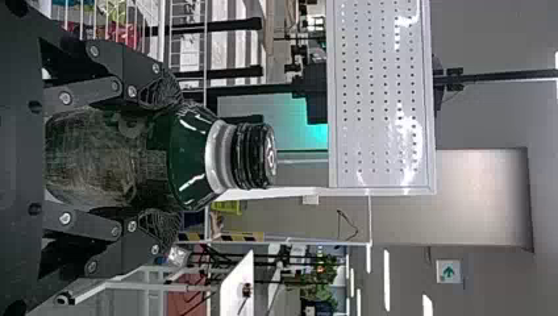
The estimated depth of pixel (x=433, y=238) from the camera is 204.5 centimetres.
The estimated depth of pixel (x=352, y=186) from the camera is 51.2 centimetres.
The estimated depth of pixel (x=348, y=133) from the camera is 53.4 centimetres.
The estimated depth of pixel (x=427, y=136) from the camera is 51.7 centimetres.
The estimated depth of pixel (x=353, y=65) from the camera is 54.0 centimetres.
The estimated depth of pixel (x=323, y=120) from the camera is 160.0 centimetres.
Pixel (x=459, y=220) sits 203.5 centimetres from the camera.
